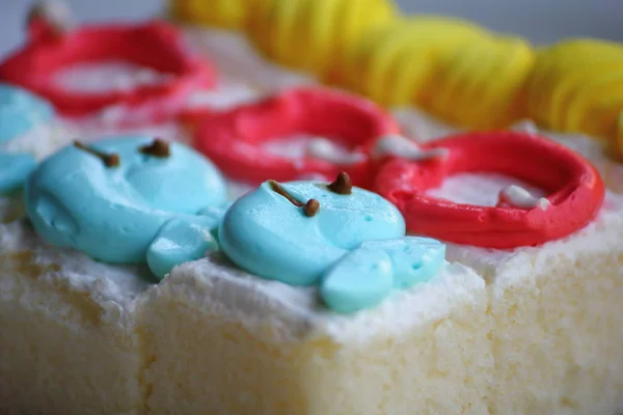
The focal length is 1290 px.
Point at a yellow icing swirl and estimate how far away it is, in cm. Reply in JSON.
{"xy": [403, 57], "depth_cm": 27.4}
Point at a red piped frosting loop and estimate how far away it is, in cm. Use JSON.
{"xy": [499, 219], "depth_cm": 20.4}
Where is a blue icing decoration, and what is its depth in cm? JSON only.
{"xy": [329, 244], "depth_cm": 19.4}
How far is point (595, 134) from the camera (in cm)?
24.5
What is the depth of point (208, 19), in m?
0.307
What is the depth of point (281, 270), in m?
0.190
